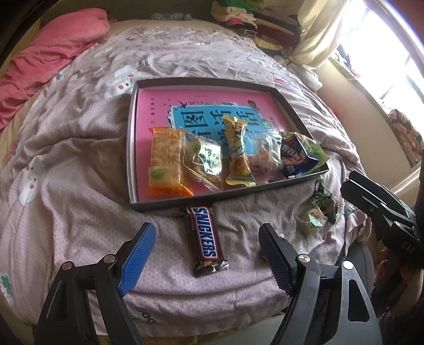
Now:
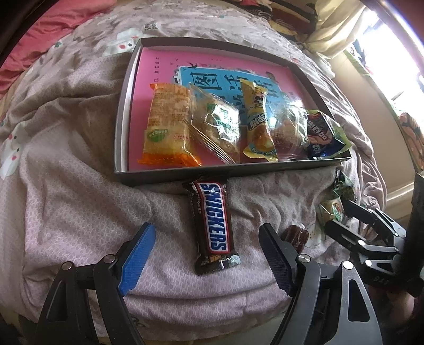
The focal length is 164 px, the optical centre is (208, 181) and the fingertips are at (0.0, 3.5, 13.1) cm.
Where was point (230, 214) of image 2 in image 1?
[217, 229]
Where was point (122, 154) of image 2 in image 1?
[133, 188]
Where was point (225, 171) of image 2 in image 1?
[210, 197]
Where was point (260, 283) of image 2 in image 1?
[246, 282]
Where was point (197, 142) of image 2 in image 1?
[188, 177]
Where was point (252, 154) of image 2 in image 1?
[233, 181]
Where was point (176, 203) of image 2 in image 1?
[175, 223]
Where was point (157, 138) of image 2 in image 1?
[159, 176]
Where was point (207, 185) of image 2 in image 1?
[197, 208]
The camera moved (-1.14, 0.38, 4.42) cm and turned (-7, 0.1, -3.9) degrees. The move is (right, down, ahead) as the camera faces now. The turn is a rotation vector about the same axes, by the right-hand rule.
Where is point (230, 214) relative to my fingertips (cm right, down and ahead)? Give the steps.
In image 1: (217, 229)
Lens distortion: small
Corrected for the turn = (217, 229) rotated by (7, -0.1, 3.9) degrees = (214, 208)
Shift in x = 214 − 230 = -16 px
Pixels from centre = 214 − 208 = 6 px
Depth = (focal length × move right − pixels from centre × move ahead) ÷ shift = (164 × (-1.14) − 6 × 4.42) ÷ (-16) = (-186.96 − 26.52) ÷ (-16) = -213.48 ÷ (-16) = 13.3 cm
Right of the camera = (x − centre x) × depth ÷ focal length = (230 − 208) × 13.3 ÷ 164 = 1.8 cm
Down from the camera = (y − centre y) × depth ÷ focal length = (214 − 181) × 13.3 ÷ 164 = 2.7 cm
From the fingertips = (right, down, depth) − fingertips = (1.8, 2.7, 13.3) − (0.0, 3.5, 13.1) = (1.8, -0.8, 0.2) cm
Would the fingertips close on that exact spot? maybe
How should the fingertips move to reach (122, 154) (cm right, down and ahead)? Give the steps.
In image 1: (133, 188)
Lens distortion: too large to triangulate
Depth ≈ 11.6 cm
Right of the camera ≈ -6.8 cm
Down from the camera ≈ -2.2 cm
From the fingertips = (right, down, depth) − fingertips = (-6.8, -2.2, 11.6) − (0.0, 3.5, 13.1) = (-6.8, -5.7, -1.5) cm
Would the fingertips close on that exact spot? no
